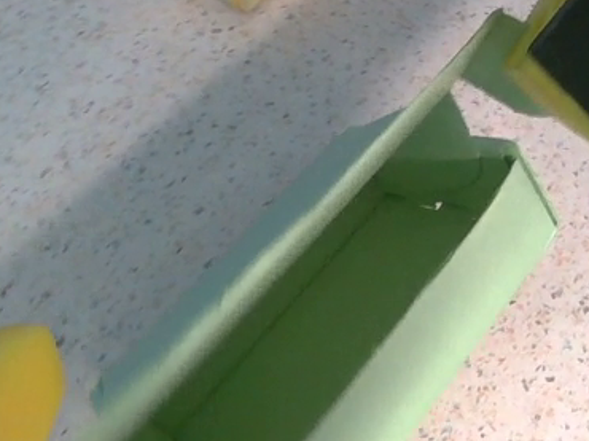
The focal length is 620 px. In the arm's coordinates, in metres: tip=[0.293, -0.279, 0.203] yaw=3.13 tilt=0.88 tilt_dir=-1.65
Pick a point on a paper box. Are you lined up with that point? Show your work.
Paper box: at (201, 417)
Spot straight below the gripper: (332, 386)
Offset right in the image ≈ -0.054 m
Offset up in the image ≈ -0.013 m
Image right, in the arm's axes = (cos(yaw), sin(yaw)) = (cos(3.13), sin(3.13)) = (-1.000, 0.012)
Image up, in the arm's axes = (-sin(yaw), cos(yaw)) = (-0.012, -1.000)
Move = offset right × image right + offset up × image up = -0.054 × (-1.000, 0.012) + (-0.013) × (-0.012, -1.000) = (0.054, 0.012) m
Target = tip + move = (0.293, -0.279) + (0.054, 0.012) = (0.347, -0.267) m
Distance to move = √(0.054² + 0.012²) = 0.055 m
Lined up (within 0.02 m)? 0.055 ≥ 0.02, so no
